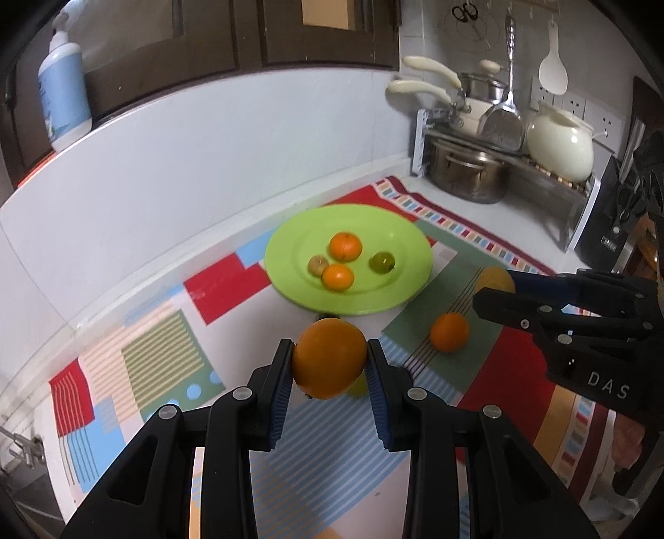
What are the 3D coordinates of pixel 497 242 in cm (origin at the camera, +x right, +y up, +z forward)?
(28.4, 6.6, 35.8)

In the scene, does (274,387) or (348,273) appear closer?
(274,387)

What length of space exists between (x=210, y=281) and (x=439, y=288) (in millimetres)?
291

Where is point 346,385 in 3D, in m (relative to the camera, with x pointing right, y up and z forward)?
(0.007, -0.043, 0.099)

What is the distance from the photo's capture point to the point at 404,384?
8.5 cm

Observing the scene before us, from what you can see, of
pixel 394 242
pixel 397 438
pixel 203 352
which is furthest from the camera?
pixel 394 242

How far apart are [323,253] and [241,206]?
0.131m

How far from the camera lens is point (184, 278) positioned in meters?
0.298

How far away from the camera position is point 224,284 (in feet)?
1.015

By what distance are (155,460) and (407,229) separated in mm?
367

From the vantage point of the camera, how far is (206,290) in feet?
0.984

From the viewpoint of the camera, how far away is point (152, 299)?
0.897 ft

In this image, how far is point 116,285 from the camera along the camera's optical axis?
243mm

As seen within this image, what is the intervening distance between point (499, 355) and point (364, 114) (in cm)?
42.0

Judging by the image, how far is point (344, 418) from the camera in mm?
195

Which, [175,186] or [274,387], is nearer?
[274,387]

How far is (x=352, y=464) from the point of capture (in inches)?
6.53
